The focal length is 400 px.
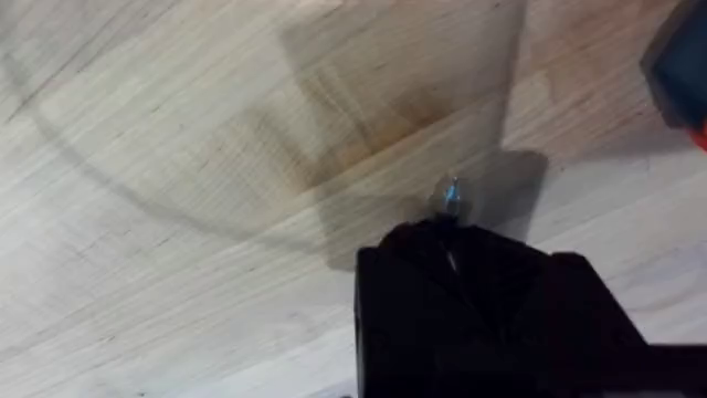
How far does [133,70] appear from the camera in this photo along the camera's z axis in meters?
0.160

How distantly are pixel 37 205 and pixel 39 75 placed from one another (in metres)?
0.064

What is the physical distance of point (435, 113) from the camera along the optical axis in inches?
6.93

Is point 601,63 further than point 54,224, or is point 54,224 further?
point 54,224

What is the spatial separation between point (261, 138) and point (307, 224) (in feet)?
0.164

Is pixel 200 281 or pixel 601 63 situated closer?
pixel 601 63

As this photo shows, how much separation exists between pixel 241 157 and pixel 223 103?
0.025 metres

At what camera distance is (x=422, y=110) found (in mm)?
175

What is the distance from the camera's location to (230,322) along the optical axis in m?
0.236

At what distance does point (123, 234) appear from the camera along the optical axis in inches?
7.87

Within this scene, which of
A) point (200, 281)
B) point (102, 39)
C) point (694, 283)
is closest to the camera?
point (102, 39)

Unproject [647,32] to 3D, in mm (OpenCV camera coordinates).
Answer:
(121, -69, 163)

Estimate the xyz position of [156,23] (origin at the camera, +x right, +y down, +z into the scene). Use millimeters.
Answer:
(-73, -68, 152)

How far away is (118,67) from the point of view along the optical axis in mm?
160

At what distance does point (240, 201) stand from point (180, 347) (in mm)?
114

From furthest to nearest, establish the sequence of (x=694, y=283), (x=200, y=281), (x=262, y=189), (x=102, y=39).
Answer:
(x=694, y=283) → (x=200, y=281) → (x=262, y=189) → (x=102, y=39)

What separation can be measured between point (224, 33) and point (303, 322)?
0.161 m

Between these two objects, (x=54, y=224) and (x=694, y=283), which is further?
(x=694, y=283)

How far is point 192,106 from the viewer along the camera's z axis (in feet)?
0.555

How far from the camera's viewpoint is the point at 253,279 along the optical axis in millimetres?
219

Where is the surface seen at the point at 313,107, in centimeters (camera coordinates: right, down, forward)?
(-1.6, -4.1, 17.2)

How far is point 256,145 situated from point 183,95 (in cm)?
3.5

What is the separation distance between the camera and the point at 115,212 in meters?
0.193
